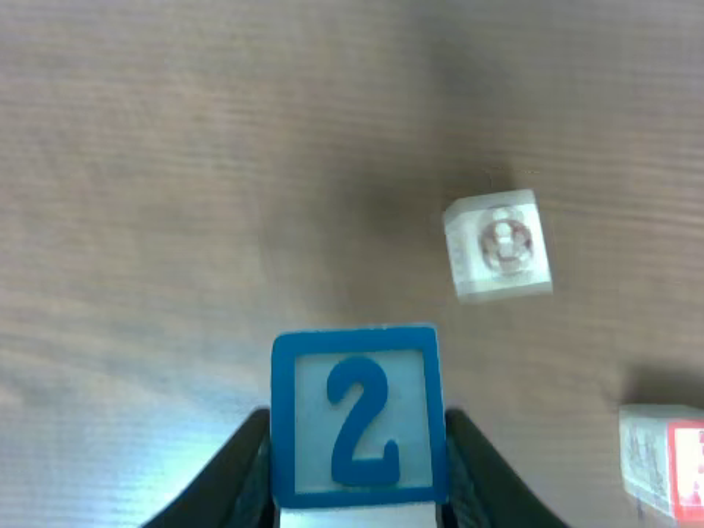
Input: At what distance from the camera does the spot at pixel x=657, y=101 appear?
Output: About 21.7 centimetres.
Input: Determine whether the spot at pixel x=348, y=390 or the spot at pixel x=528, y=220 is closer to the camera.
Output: The spot at pixel x=348, y=390.
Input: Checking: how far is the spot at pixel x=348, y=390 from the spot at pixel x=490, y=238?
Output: About 11.2 centimetres.
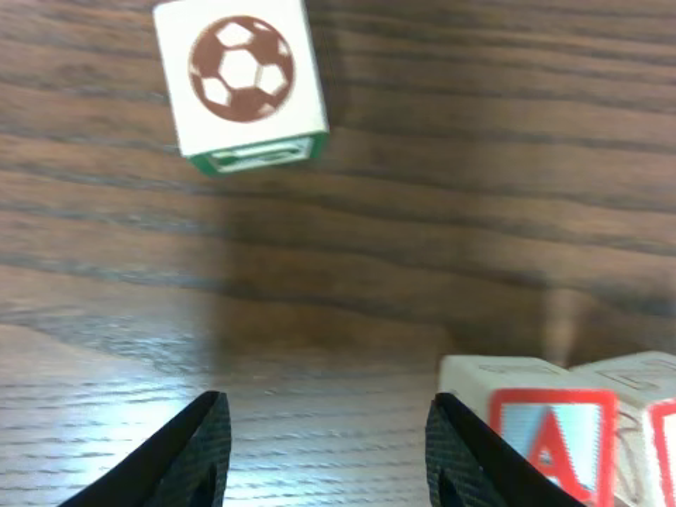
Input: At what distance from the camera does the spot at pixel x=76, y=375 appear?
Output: About 11.5 centimetres.
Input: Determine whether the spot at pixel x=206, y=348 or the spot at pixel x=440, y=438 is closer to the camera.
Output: The spot at pixel x=440, y=438.
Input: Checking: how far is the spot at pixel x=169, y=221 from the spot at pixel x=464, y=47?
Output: About 9.3 centimetres.
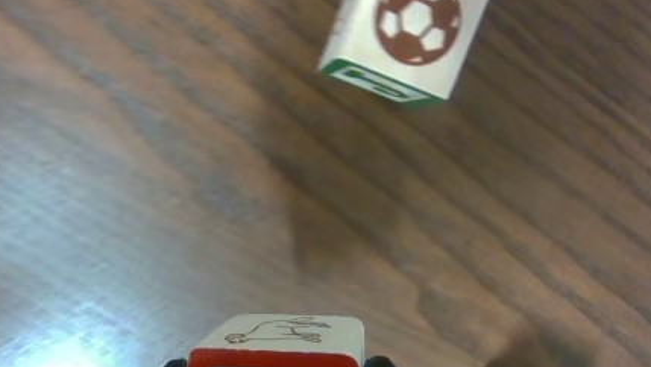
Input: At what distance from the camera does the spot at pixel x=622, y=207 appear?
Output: About 17.2 centimetres.
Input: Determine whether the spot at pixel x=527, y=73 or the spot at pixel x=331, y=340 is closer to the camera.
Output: The spot at pixel x=331, y=340.
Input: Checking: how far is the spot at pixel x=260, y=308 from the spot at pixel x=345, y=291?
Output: About 2.8 centimetres.
